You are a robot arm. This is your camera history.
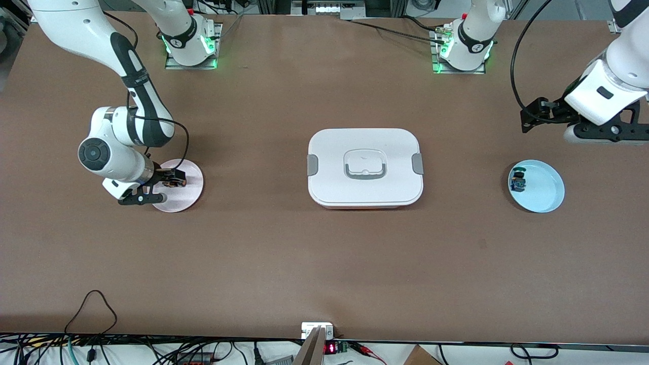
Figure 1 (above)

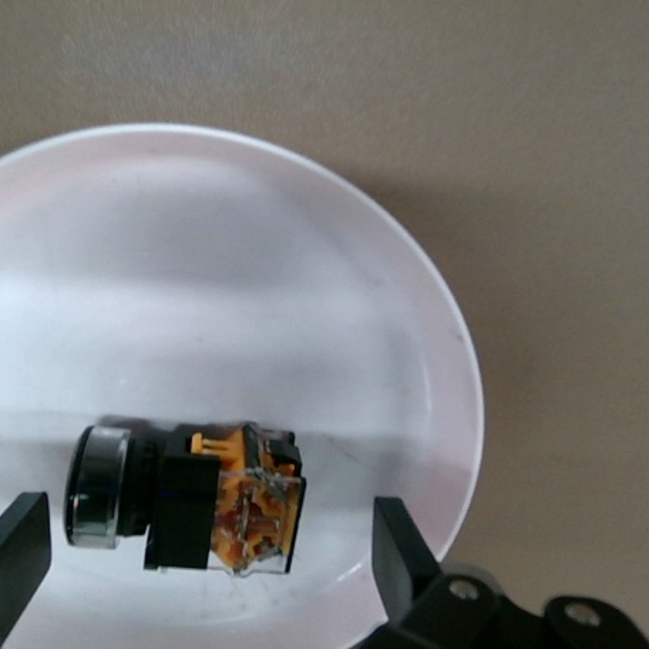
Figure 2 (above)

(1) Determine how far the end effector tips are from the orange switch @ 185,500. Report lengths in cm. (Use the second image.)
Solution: 1.4 cm
